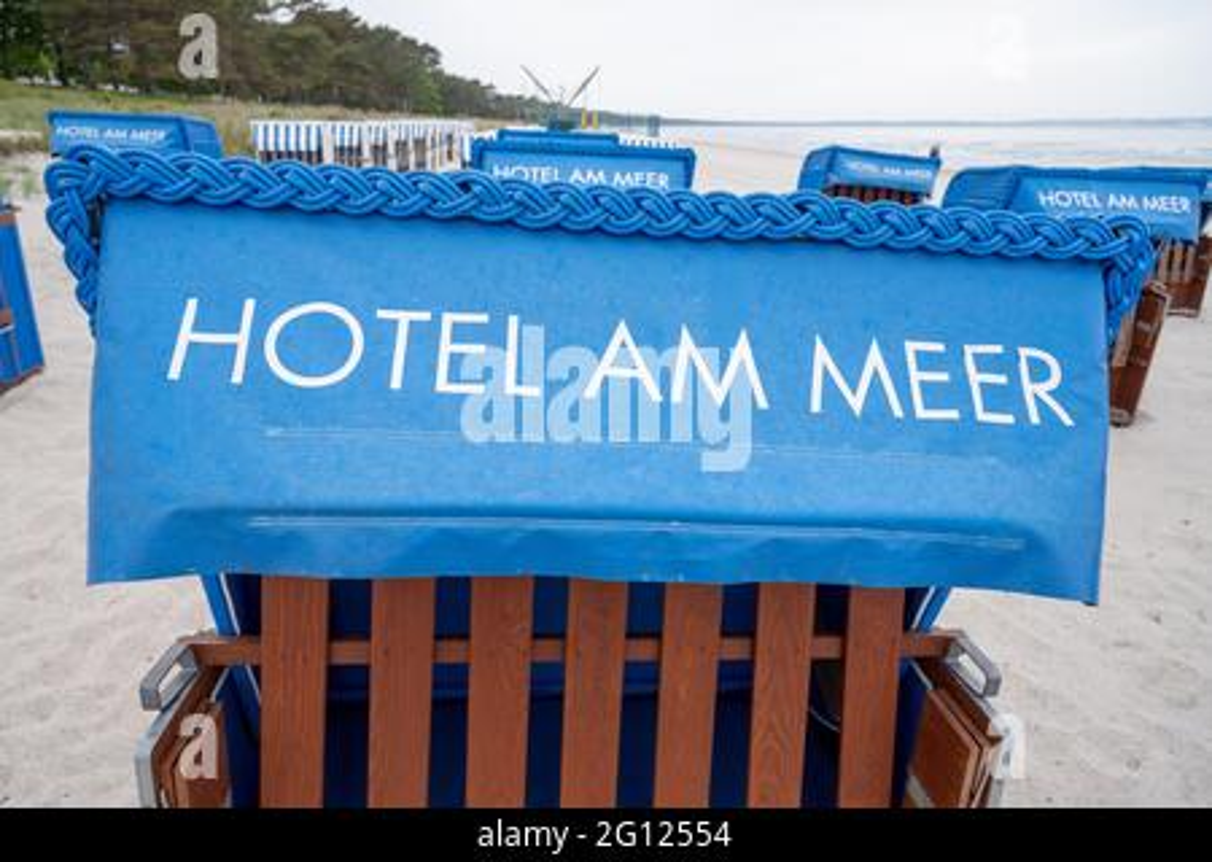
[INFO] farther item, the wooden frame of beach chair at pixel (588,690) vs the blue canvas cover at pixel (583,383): the wooden frame of beach chair
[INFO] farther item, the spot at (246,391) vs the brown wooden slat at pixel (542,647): the brown wooden slat at pixel (542,647)
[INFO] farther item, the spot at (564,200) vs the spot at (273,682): the spot at (273,682)
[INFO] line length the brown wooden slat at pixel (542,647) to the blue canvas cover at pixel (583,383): 0.42 m
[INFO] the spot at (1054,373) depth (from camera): 1.35 m
